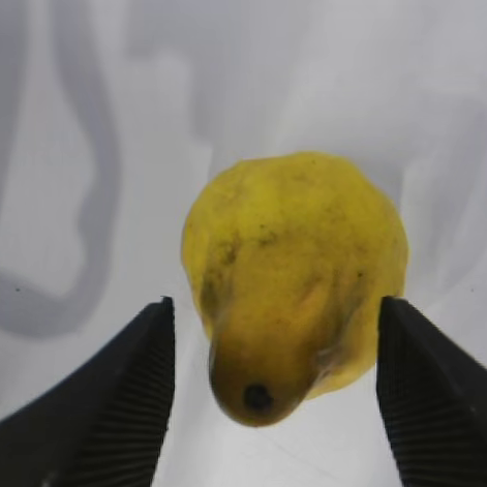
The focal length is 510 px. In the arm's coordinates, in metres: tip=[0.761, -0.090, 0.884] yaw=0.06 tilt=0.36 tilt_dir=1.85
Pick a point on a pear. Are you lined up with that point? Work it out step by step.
Pear: pixel (292, 278)
Spot straight below the gripper: (273, 335)
Error right in the image ≈ 0.005 m
Error up in the image ≈ 0.014 m
Image right, in the arm's axes = (cos(yaw), sin(yaw)) = (cos(0.06), sin(0.06)) = (0.998, 0.060)
Image up, in the arm's axes = (-sin(yaw), cos(yaw)) = (-0.060, 0.998)
Move = error right * image right + error up * image up = 0.005 * (0.998, 0.060) + 0.014 * (-0.060, 0.998) = (0.004, 0.014) m
Goal = tip + move = (0.761, -0.090) + (0.004, 0.014) = (0.765, -0.076) m
Distance to move = sqrt(0.004^2 + 0.014^2) = 0.015 m
Lined up (within 0.02 m)? 0.015 < 0.02, so yes
